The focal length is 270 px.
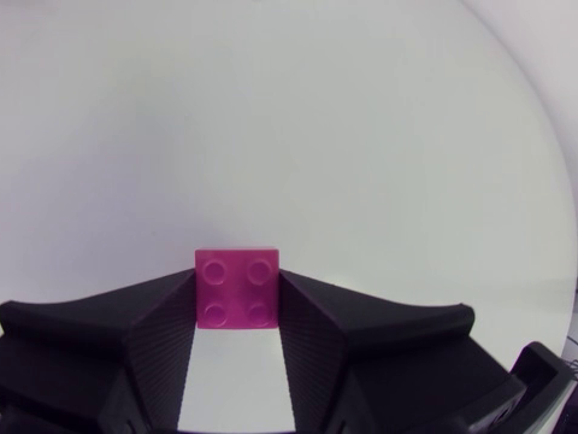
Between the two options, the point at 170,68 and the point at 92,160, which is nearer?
the point at 92,160

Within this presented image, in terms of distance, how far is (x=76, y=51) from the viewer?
156 millimetres

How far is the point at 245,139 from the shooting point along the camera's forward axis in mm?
178

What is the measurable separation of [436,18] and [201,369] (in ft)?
1.539

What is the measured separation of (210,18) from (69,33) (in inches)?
5.81

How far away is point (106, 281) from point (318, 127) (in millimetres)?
181

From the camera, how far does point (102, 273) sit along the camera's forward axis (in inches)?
5.68

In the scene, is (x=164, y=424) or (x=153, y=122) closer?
(x=164, y=424)

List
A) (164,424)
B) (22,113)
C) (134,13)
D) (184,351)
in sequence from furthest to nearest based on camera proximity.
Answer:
(134,13) → (22,113) → (184,351) → (164,424)

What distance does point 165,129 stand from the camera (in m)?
0.166

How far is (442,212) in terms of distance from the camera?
0.677ft

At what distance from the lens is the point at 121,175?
15.5 cm

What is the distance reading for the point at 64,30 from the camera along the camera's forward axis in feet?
0.507

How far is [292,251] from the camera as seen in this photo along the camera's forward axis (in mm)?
174

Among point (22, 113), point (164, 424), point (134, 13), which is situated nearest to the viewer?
point (164, 424)

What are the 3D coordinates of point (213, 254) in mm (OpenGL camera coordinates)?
(-27, -14, -95)

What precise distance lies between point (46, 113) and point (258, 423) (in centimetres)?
29.1

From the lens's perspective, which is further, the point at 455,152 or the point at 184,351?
the point at 455,152

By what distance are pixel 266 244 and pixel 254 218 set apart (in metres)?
0.018

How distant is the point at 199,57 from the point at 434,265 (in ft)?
0.815

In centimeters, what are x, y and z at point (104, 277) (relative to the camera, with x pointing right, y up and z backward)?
(-11.7, -4.1, -14.4)

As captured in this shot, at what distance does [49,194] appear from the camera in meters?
0.140

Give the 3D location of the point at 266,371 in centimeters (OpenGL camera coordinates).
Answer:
(-1.1, -10.2, -15.9)
